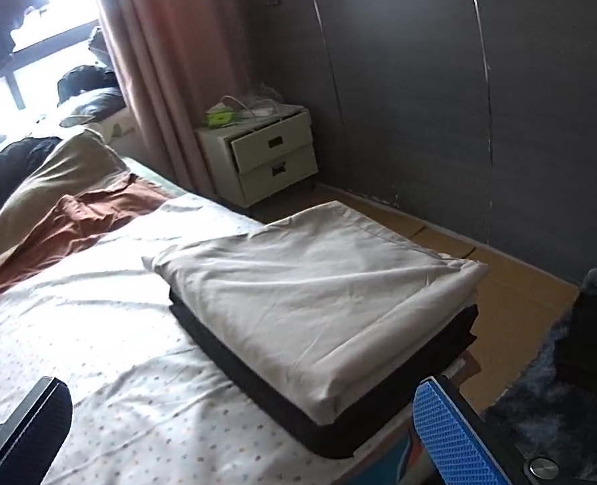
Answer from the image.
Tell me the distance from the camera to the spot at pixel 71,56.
88.1 inches
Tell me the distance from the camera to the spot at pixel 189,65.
68.4 inches
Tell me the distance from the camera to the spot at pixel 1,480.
2.4 inches
